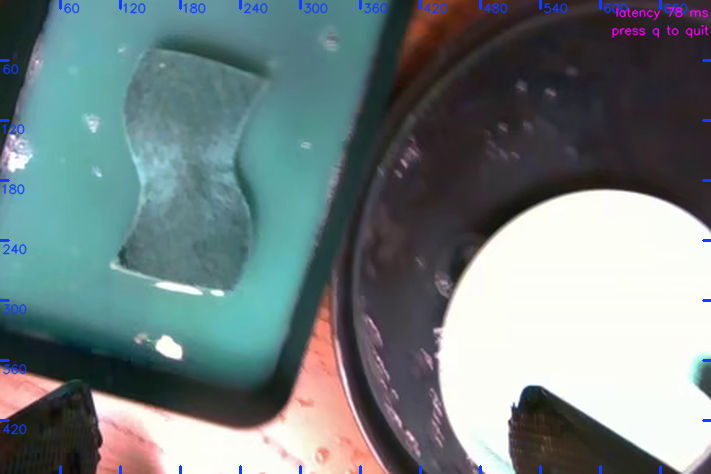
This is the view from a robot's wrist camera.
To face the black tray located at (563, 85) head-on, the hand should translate 15.0 centimeters to the right and 1.0 centimeters up.
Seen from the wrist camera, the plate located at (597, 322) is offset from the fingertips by 18.0 centimeters to the right.
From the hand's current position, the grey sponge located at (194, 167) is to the left.
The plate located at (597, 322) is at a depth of 32.2 centimeters.
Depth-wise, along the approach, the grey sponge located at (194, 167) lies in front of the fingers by 19.3 centimeters.
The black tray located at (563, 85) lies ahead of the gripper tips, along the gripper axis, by 23.9 centimeters.
